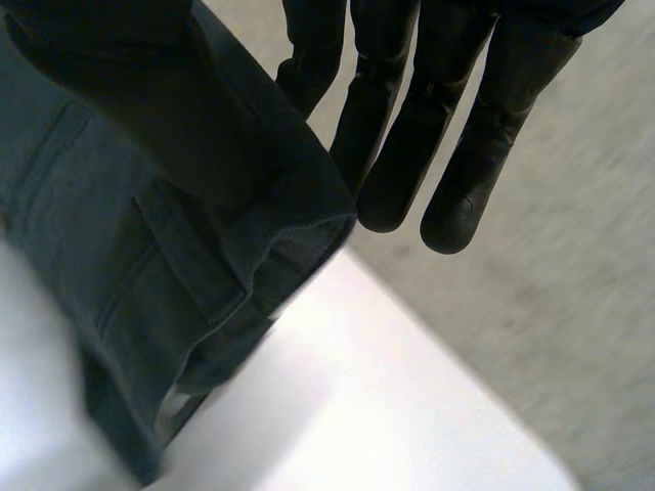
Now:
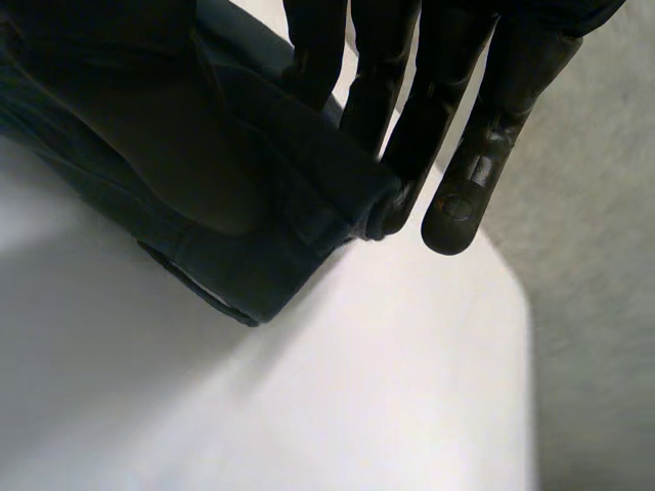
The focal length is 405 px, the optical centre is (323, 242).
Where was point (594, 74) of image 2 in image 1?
[573, 265]
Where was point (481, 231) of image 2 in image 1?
[509, 414]
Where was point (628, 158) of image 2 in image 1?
[631, 334]
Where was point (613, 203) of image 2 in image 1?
[632, 378]
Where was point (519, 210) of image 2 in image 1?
[541, 390]
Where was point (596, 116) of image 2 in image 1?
[587, 299]
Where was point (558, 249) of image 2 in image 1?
[592, 427]
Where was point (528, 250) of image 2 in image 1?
[562, 430]
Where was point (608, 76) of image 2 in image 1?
[586, 266]
